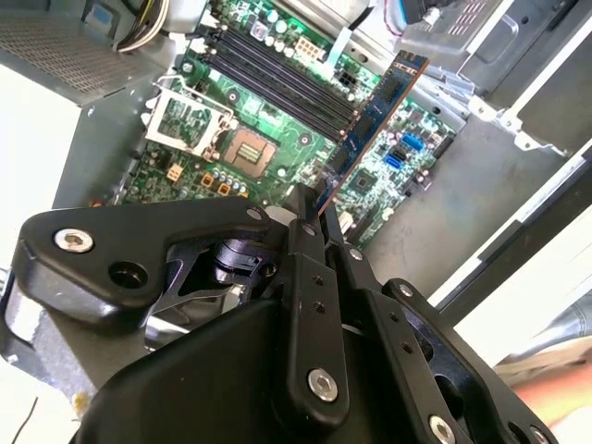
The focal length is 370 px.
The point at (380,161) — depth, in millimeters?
Around 351 mm.
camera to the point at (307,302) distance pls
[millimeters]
It's roughly 82 mm from the lens.
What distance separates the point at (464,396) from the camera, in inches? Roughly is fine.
Around 4 in.
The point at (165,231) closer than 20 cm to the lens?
Yep
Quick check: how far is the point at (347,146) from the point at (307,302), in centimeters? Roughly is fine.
I'd say 8 cm.
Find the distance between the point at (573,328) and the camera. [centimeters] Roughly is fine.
Roughly 71 cm from the viewpoint.
